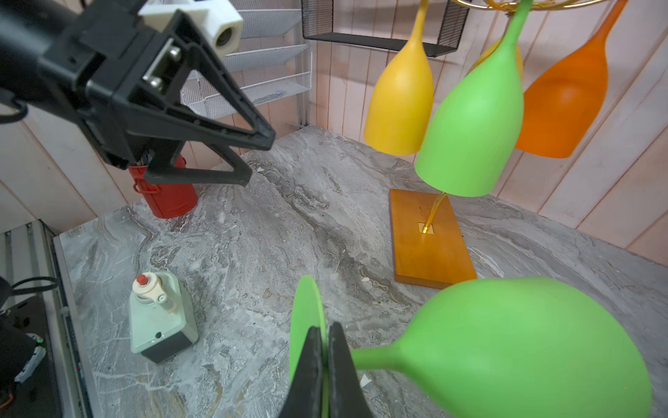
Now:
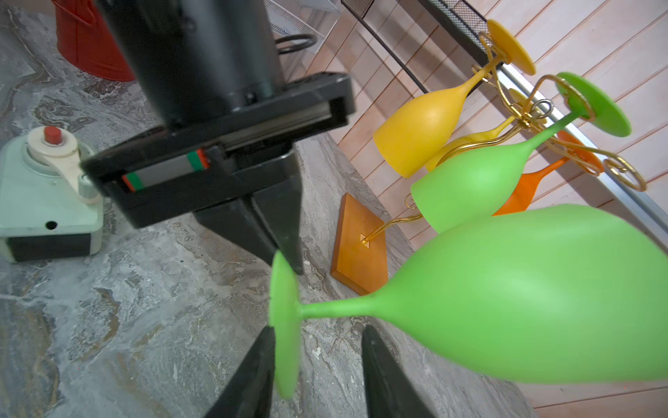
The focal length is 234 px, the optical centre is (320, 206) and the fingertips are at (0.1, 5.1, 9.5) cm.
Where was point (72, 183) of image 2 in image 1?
[159, 303]
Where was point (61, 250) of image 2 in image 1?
[175, 347]
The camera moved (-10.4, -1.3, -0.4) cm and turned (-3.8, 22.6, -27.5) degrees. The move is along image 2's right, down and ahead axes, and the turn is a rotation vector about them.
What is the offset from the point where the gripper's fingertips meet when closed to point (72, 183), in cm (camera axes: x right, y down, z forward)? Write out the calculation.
In image 1: (159, 303)
Lens distortion: small
Corrected for the turn = (159, 303) rotated by (3.8, -22.6, 27.5) degrees = (-80, 175)
Disparity in x = -80 − 72 = -152 px
Pixels from centre = -80 − 320 = -400 px
Depth = (focal length × move right − pixels from centre × move ahead) / disparity = (234 × (-10.4) − (-400) × (-0.4)) / (-152) = (-2433.6 − 160) / (-152) = -2593.6 / (-152) = 17.1 cm
Right of the camera ≈ -18.2 cm
Down from the camera ≈ -1.5 cm
Offset = (right, down, depth) − fingertips = (-18.2, -1.5, 17.1) − (0.1, 5.1, 9.5) = (-18.3, -6.6, 7.6) cm
Would closing now pinch that exact spot? no
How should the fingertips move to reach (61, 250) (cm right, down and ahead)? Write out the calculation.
In image 1: (175, 347)
Lens distortion: small
Corrected for the turn = (175, 347) rotated by (3.8, -22.6, 27.5) degrees = (-79, 245)
Disparity in x = -79 − 61 = -140 px
Pixels from centre = -79 − 320 = -399 px
Depth = (focal length × move right − pixels from centre × move ahead) / disparity = (234 × (-10.4) − (-399) × (-0.4)) / (-140) = (-2433.6 − 159.6) / (-140) = -2593.2 / (-140) = 18.5 cm
Right of the camera ≈ -20.6 cm
Down from the camera ≈ 3.3 cm
Offset = (right, down, depth) − fingertips = (-20.6, 3.3, 18.5) − (0.1, 5.1, 9.5) = (-20.7, -1.8, 9.0) cm
Would closing now pinch that exact spot? no
